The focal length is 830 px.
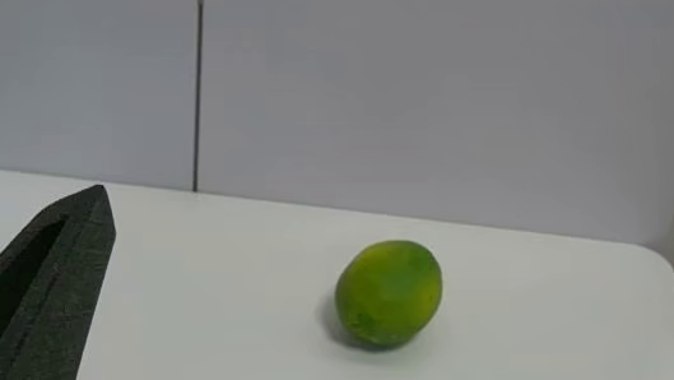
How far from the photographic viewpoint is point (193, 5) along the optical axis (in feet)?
2.00

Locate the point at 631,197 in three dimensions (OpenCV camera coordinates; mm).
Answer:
(245, 6, 683)

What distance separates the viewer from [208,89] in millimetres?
645

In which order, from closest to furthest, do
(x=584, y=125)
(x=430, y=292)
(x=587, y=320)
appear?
1. (x=430, y=292)
2. (x=587, y=320)
3. (x=584, y=125)

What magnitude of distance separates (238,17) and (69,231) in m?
0.53

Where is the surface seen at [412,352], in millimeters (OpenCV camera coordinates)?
(51, 110, 550)

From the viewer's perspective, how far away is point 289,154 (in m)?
0.67

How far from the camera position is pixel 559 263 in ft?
2.19

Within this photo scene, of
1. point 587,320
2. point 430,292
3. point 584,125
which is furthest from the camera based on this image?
point 584,125

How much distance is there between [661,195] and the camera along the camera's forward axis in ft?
2.24

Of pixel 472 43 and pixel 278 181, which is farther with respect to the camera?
pixel 278 181

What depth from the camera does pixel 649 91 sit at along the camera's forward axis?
63.3 centimetres

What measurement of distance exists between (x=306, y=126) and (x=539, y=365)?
10.10 inches

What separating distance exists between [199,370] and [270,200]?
215mm

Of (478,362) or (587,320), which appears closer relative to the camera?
(478,362)

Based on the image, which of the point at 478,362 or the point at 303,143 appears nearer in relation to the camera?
the point at 478,362

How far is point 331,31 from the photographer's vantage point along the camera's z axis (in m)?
0.61

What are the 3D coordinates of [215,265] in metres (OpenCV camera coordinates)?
(-0.089, 0.056, 0.608)

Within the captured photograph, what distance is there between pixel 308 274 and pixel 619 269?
0.26 metres

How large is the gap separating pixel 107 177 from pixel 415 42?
278 mm

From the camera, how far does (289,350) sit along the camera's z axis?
53.9 cm

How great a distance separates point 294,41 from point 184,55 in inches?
3.34

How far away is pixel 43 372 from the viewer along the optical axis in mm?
94
